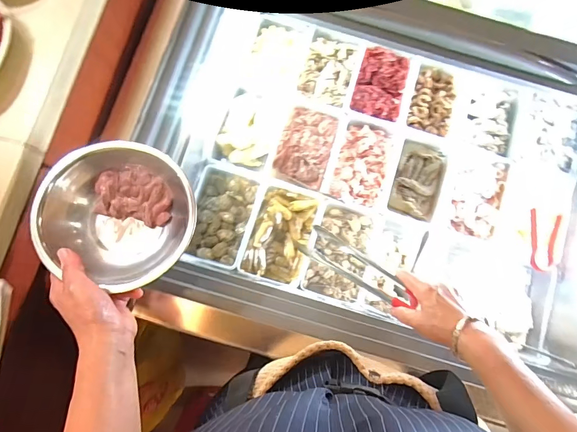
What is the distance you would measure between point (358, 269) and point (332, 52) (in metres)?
0.50

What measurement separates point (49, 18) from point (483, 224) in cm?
78.6

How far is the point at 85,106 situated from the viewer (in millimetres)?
483

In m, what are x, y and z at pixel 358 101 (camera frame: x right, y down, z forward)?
(0.152, -0.249, 0.755)

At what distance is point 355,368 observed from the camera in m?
0.37

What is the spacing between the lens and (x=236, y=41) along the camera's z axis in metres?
0.79

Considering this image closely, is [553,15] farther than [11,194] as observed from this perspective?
Yes

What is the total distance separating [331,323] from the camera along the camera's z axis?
0.52 metres

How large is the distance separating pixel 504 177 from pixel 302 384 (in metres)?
0.62

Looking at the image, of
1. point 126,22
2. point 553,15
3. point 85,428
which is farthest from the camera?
point 553,15

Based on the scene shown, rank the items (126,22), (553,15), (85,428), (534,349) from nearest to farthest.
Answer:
1. (85,428)
2. (126,22)
3. (534,349)
4. (553,15)

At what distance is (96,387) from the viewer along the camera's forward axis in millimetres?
340

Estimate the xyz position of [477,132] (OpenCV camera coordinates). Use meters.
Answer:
(0.430, -0.190, 0.776)

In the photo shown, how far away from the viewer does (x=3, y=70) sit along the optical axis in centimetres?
41.5

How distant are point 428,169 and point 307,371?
0.55 metres

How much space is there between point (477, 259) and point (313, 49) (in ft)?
1.96

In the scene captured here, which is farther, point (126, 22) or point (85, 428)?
point (126, 22)

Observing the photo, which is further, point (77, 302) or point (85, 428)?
point (77, 302)

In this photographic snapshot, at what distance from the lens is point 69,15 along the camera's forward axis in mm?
436

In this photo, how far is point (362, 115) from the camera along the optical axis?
0.74 meters

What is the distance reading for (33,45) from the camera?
42.4 centimetres

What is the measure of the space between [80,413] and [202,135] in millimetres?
515

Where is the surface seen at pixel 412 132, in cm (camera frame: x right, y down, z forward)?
(27.1, -18.1, 75.4)
